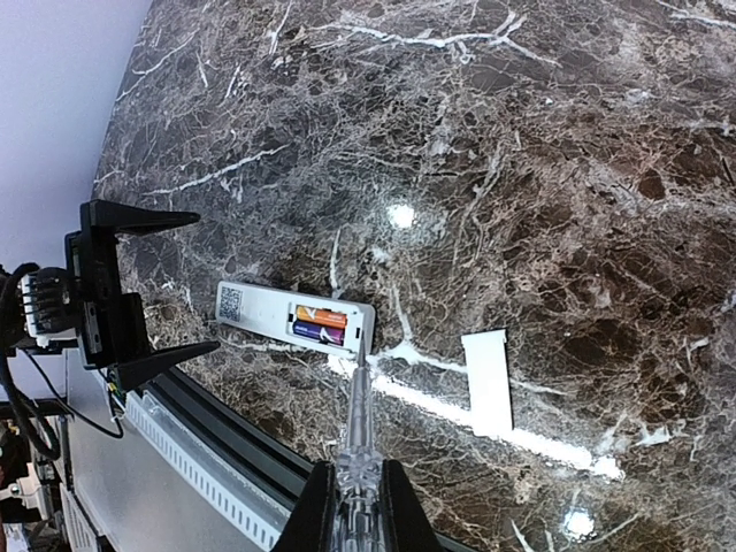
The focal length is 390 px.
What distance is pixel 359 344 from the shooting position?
0.809 feet

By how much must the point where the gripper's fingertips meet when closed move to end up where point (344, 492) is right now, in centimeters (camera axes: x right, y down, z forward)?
(-0.3, -0.1, -1.0)

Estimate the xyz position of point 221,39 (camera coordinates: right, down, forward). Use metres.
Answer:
(-0.166, -0.291, 0.404)

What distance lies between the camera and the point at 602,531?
165 millimetres

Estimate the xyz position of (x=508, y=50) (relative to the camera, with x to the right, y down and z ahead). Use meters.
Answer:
(0.099, -0.148, 0.216)

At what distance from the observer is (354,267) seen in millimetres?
273

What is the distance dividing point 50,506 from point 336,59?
1500 mm

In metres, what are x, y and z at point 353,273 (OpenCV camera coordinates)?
(-0.002, -0.003, 0.274)

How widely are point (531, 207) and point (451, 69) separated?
0.112m

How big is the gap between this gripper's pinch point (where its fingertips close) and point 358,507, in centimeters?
1.3

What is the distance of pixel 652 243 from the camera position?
16.8cm

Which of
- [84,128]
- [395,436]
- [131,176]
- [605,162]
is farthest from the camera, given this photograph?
[84,128]

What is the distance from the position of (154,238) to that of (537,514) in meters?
0.477

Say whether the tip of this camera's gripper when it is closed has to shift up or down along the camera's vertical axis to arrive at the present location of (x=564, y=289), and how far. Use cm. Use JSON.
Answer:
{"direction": "up", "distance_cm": 4.5}

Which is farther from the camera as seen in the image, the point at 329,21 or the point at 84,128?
the point at 84,128

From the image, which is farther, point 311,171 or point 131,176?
point 131,176

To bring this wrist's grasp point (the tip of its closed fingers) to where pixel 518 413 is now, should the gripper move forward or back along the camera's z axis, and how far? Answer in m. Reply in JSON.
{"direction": "forward", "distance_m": 0.110}

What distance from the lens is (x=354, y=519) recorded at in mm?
78

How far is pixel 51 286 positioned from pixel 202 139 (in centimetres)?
28.0

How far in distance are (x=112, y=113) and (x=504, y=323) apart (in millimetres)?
758

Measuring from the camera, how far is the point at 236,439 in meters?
0.334

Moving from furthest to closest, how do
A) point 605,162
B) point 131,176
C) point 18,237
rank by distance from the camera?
point 18,237, point 131,176, point 605,162

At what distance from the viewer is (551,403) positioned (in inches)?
7.65

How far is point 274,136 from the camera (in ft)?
1.083

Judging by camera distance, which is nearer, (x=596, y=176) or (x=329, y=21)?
(x=596, y=176)

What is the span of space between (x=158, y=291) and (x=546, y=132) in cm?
42.7

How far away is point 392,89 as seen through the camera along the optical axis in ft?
0.868
